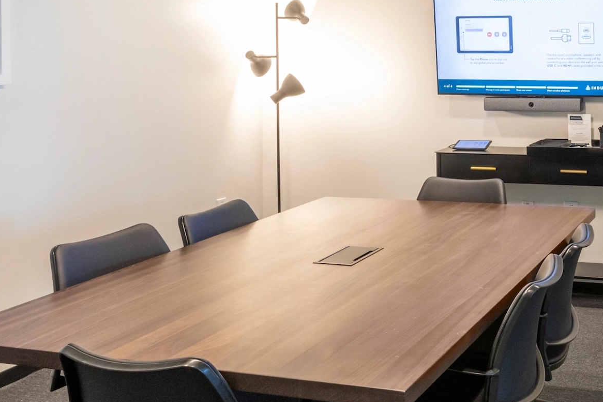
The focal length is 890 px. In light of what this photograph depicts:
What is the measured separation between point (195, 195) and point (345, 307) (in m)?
3.26

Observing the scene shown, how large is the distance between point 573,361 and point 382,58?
255 centimetres

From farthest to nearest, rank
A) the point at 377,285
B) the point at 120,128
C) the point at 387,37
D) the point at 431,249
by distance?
the point at 387,37 > the point at 120,128 > the point at 431,249 > the point at 377,285

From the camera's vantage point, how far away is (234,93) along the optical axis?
604cm

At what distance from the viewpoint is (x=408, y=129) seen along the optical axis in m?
5.93

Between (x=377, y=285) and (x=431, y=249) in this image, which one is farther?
(x=431, y=249)

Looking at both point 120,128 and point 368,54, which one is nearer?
point 120,128

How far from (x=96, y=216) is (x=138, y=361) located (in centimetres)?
286

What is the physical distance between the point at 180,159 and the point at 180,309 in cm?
300

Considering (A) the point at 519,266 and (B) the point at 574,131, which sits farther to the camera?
(B) the point at 574,131

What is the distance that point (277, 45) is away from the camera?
245 inches

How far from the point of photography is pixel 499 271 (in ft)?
9.42

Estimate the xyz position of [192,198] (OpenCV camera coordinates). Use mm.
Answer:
(-682, -12, 5627)

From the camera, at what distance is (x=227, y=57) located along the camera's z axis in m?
5.93

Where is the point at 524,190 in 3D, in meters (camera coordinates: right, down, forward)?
(1.43, -0.07, 5.62)

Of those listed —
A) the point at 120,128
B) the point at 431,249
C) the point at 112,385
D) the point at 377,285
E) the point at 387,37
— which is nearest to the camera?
the point at 112,385

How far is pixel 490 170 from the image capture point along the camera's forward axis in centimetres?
538

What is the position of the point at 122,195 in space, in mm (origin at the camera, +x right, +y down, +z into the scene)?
(-988, -28, 4994)

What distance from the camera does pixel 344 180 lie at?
618cm

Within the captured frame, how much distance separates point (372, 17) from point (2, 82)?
2.69m

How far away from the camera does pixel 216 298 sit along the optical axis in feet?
8.72

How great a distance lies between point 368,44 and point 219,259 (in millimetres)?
3136

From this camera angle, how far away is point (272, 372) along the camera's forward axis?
2.00 metres
